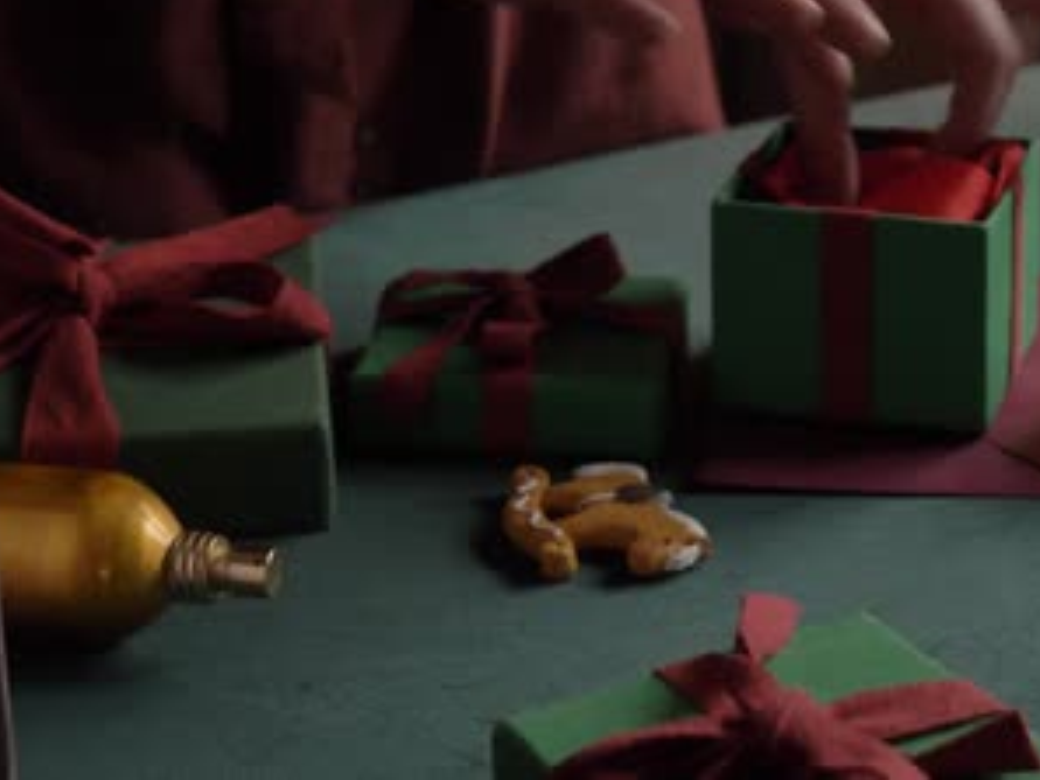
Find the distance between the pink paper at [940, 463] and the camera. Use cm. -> Looks like 115.5cm.
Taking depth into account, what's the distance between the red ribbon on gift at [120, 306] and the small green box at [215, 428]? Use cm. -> I'd say 7.4cm.
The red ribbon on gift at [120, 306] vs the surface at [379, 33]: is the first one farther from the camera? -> no
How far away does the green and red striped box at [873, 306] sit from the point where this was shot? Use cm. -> About 115.8cm.
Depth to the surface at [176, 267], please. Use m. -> 1.162m from the camera.
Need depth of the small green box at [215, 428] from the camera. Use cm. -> Roughly 108.8cm from the viewpoint.
